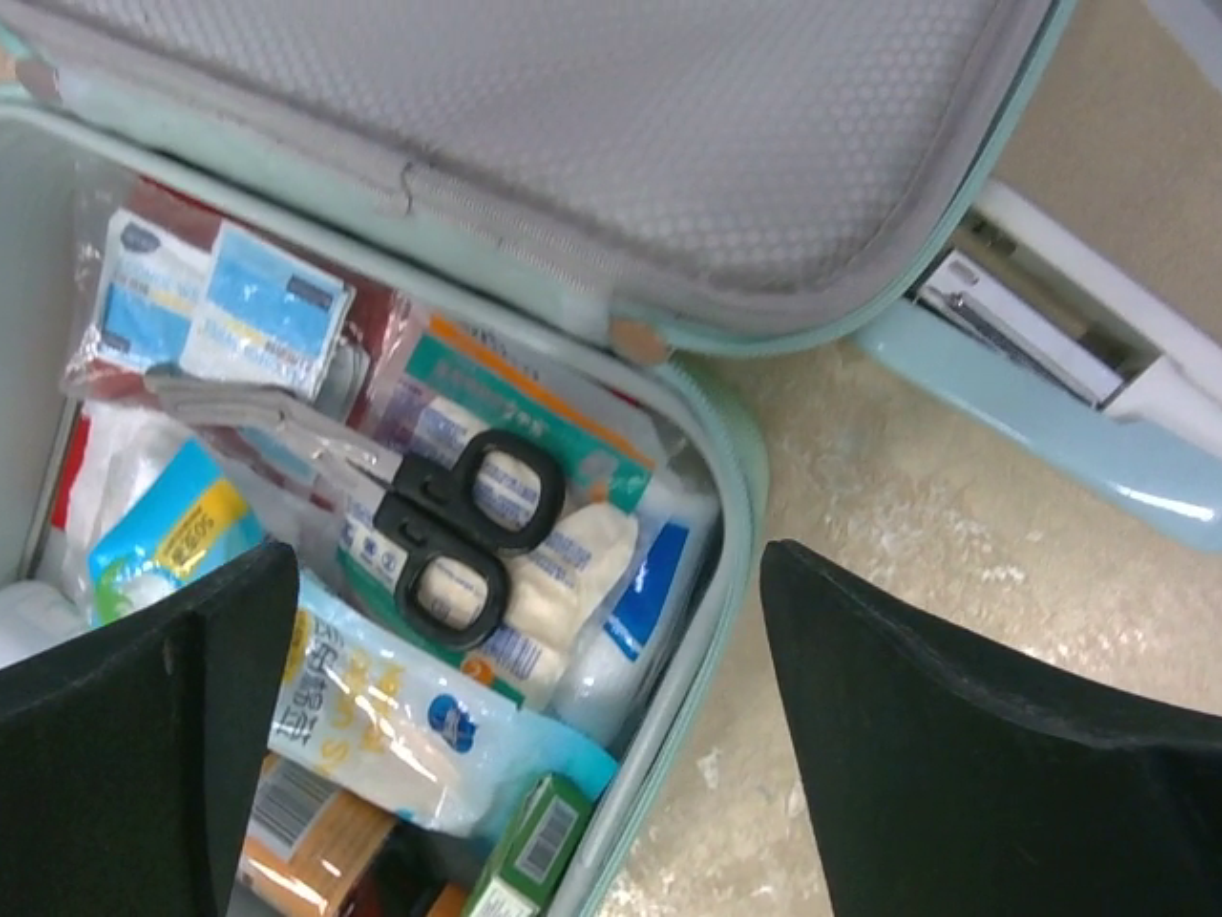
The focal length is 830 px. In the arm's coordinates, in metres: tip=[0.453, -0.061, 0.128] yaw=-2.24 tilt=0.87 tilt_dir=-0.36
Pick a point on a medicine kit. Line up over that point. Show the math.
Medicine kit: at (590, 191)
Going straight down, the gripper lands at: (623, 510)
Error right in the image ≈ 0.004 m
Error up in the image ≈ 0.071 m
Image right, in the arm's axes = (cos(yaw), sin(yaw)) = (cos(-2.24), sin(-2.24)) = (-0.620, -0.784)
Image up, in the arm's axes = (-sin(yaw), cos(yaw)) = (0.784, -0.620)
Move = error right × image right + error up × image up = 0.004 × (-0.620, -0.784) + 0.071 × (0.784, -0.620) = (0.053, -0.047) m
New position = tip + move = (0.453, -0.061) + (0.053, -0.047) = (0.506, -0.108) m
Distance to move = √(0.053² + (-0.047)²) = 0.071 m
Lined up to begin with (within 0.02 m)? 0.071 ≥ 0.02, so no
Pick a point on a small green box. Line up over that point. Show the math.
Small green box: at (524, 870)
Going straight down, the gripper lands at: (623, 510)
Error right in the image ≈ -0.021 m
Error up in the image ≈ -0.092 m
Image right, in the arm's axes = (cos(yaw), sin(yaw)) = (cos(-2.24), sin(-2.24)) = (-0.620, -0.784)
Image up, in the arm's axes = (-sin(yaw), cos(yaw)) = (0.784, -0.620)
Move = error right × image right + error up × image up = -0.021 × (-0.620, -0.784) + (-0.092) × (0.784, -0.620) = (-0.059, 0.074) m
New position = tip + move = (0.453, -0.061) + (-0.059, 0.074) = (0.394, 0.013) m
Distance to move = √((-0.059)² + 0.074²) = 0.095 m
Lined up to begin with (within 0.02 m)? 0.095 ≥ 0.02, so no
